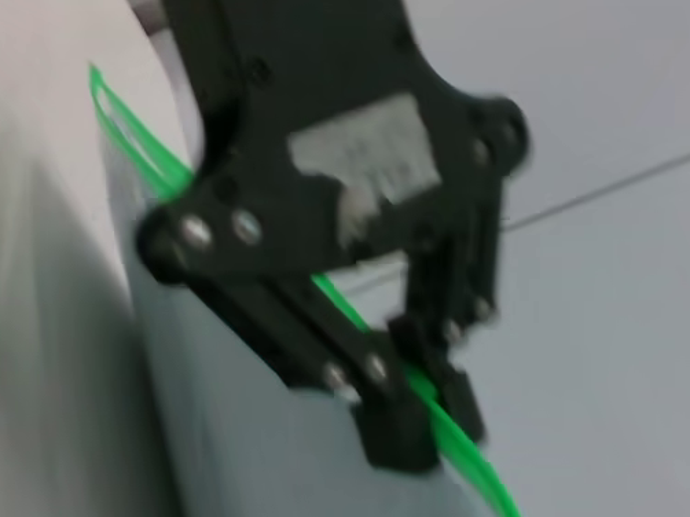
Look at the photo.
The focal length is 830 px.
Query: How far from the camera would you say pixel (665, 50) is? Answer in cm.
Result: The camera is 62.5 centimeters from pixel (665, 50).
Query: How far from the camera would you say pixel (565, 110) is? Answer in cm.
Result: The camera is 62.0 centimeters from pixel (565, 110).
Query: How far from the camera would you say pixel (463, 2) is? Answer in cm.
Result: The camera is 69.8 centimeters from pixel (463, 2).
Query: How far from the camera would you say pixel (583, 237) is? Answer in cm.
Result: The camera is 56.2 centimeters from pixel (583, 237).
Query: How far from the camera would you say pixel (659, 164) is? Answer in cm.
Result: The camera is 57.9 centimeters from pixel (659, 164).
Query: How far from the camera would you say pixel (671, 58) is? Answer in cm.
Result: The camera is 61.9 centimeters from pixel (671, 58).
